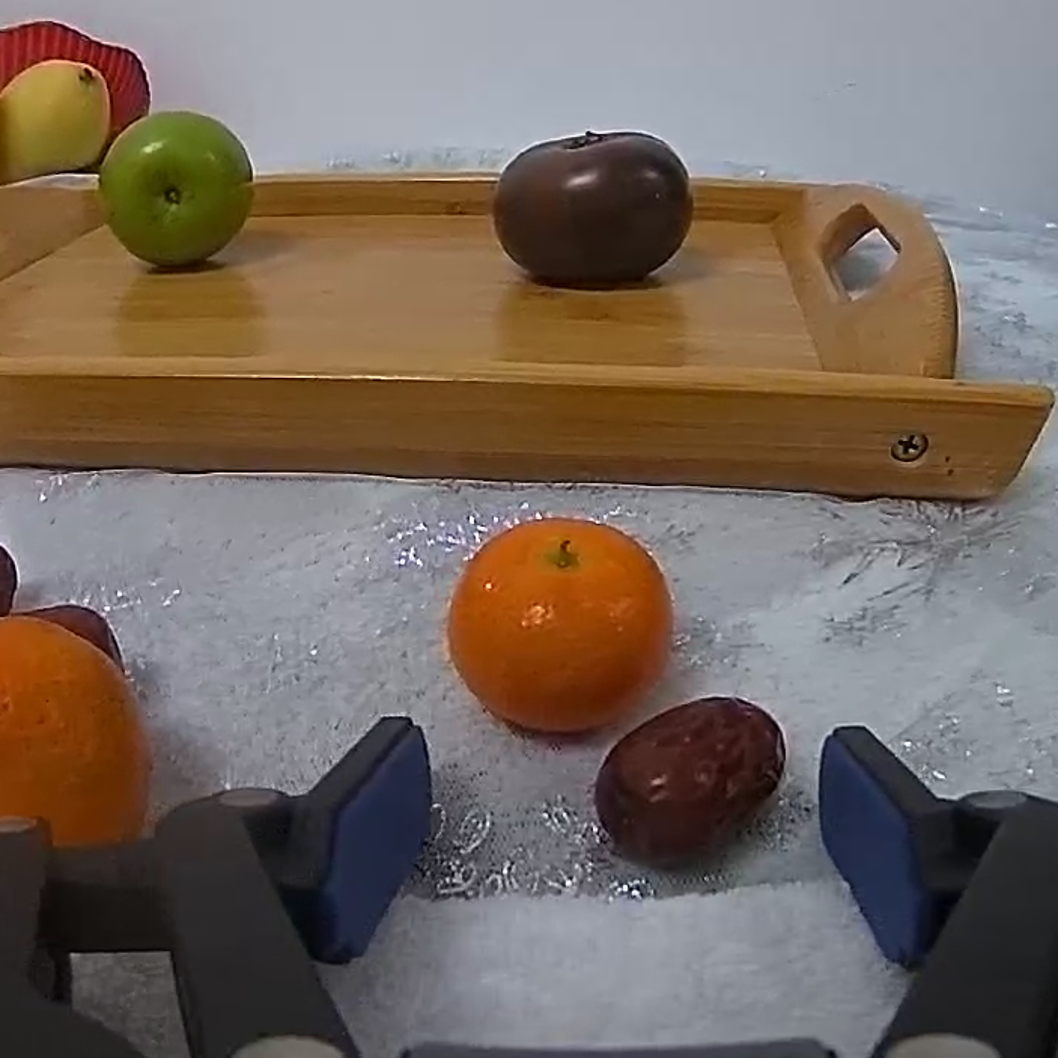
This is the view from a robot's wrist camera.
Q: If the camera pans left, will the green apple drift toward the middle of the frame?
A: Yes.
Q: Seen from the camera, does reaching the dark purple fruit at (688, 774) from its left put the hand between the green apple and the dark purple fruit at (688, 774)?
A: Yes.
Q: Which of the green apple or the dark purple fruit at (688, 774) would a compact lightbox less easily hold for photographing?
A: The green apple.
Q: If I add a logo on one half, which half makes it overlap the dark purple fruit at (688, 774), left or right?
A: Right.
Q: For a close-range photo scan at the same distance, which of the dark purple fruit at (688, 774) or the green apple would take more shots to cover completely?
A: The green apple.
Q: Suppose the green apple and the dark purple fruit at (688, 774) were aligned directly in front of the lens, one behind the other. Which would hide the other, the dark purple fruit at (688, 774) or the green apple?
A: The dark purple fruit.
